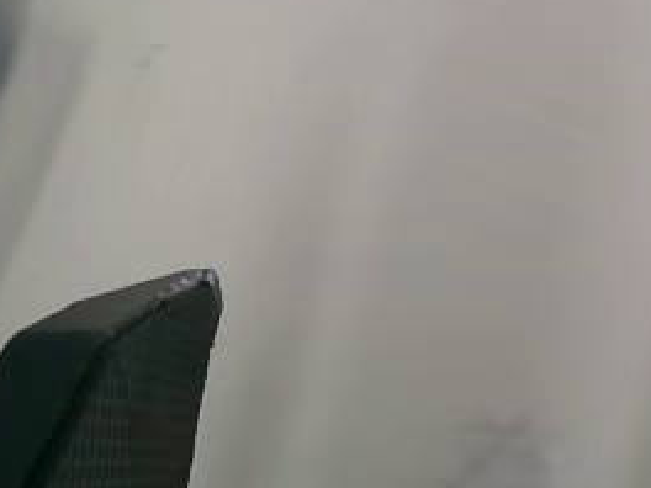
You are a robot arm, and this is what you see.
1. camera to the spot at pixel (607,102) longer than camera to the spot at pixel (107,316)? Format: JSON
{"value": true}
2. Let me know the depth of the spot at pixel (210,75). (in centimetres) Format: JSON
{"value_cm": 21.4}
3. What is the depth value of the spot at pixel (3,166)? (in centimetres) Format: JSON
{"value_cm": 21.3}
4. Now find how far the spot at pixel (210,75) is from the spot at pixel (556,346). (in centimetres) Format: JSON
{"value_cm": 9.4}
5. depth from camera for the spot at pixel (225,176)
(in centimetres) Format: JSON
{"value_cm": 20.7}
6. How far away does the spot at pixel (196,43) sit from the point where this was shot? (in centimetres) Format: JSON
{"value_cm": 21.7}
